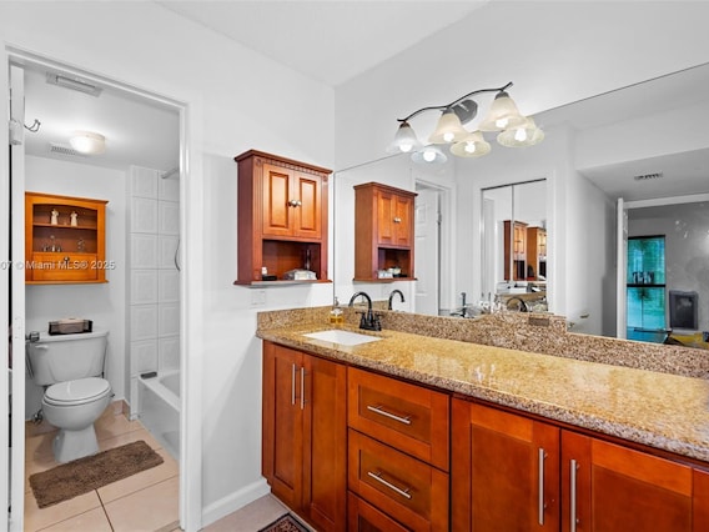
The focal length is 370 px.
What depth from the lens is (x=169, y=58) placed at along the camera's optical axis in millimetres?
1825

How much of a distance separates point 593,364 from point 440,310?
773 mm

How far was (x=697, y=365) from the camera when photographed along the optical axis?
1.27 m

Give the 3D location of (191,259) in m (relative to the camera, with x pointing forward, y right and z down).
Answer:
(1.90, -0.85, -0.04)

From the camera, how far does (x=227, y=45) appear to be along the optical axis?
205 cm

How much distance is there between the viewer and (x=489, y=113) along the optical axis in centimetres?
165

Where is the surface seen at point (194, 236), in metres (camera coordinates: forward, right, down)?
(1.91, -0.84, -0.15)

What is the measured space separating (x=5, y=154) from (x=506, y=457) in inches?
82.4

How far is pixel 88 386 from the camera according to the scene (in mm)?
2751

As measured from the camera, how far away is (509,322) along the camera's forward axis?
68.5 inches

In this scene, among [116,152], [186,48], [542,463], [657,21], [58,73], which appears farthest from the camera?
[116,152]

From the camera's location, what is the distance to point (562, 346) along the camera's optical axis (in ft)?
5.14

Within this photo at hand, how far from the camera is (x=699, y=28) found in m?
1.26

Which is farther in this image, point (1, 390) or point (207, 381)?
point (207, 381)

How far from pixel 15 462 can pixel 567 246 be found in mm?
2470

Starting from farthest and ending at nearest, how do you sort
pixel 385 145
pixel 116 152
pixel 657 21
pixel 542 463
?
pixel 116 152 → pixel 385 145 → pixel 657 21 → pixel 542 463

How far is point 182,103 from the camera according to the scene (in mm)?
1868

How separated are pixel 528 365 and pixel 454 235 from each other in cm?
82

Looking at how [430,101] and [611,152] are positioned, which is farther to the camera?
[430,101]

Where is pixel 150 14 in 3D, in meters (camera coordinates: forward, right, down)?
(1.75, -0.98, -1.20)

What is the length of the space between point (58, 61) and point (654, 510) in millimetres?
2493

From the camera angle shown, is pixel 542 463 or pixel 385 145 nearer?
pixel 542 463

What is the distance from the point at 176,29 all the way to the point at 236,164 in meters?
0.70
